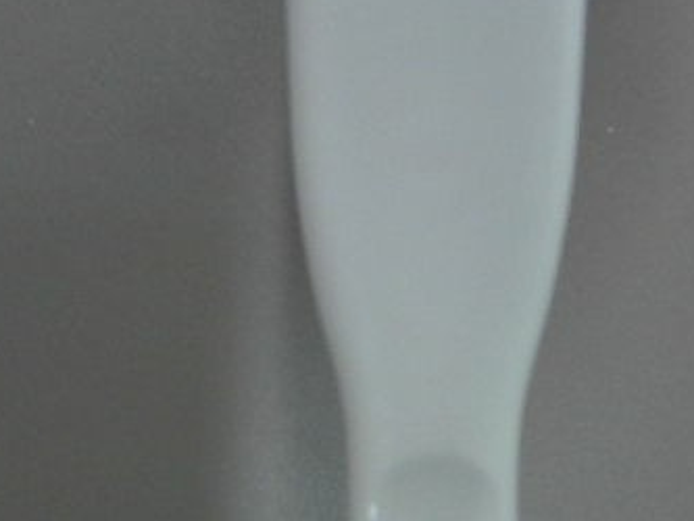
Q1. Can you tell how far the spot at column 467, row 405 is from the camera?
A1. 0.166 m

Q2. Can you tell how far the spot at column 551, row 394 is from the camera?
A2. 0.283 m

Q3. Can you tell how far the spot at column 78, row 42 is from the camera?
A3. 0.270 m

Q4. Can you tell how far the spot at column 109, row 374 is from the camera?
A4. 0.281 m

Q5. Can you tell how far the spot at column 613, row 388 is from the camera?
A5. 0.283 m

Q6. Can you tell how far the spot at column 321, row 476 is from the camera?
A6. 0.286 m

